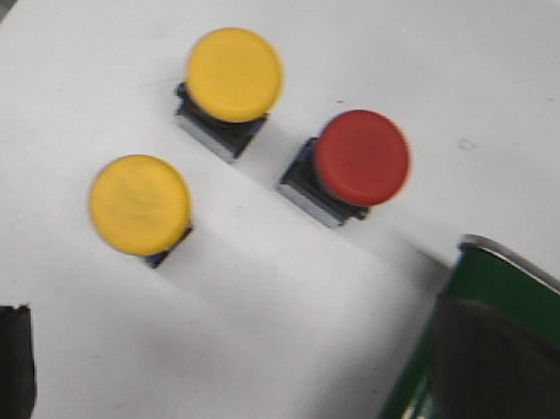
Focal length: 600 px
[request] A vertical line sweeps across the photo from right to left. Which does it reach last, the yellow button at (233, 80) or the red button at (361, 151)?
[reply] The yellow button
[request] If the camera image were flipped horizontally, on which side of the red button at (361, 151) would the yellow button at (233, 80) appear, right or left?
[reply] Right
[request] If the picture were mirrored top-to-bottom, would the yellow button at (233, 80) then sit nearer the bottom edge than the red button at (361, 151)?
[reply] Yes
